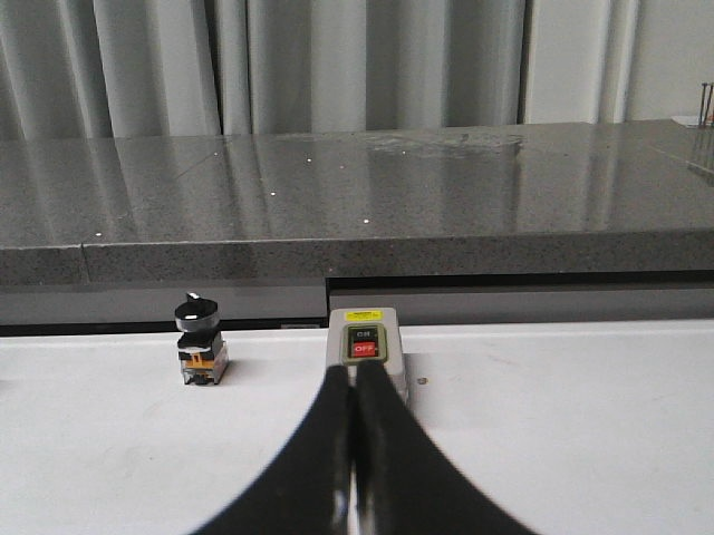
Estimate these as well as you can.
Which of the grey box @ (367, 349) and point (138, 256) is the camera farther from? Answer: I think point (138, 256).
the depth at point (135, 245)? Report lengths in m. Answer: 0.507 m, roughly.
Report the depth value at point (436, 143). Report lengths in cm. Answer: Looks like 93.1 cm.
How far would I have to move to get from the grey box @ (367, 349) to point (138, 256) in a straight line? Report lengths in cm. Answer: ~24.3 cm
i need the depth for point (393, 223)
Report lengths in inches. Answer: Its depth is about 21.3 in.
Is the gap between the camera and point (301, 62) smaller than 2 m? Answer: yes
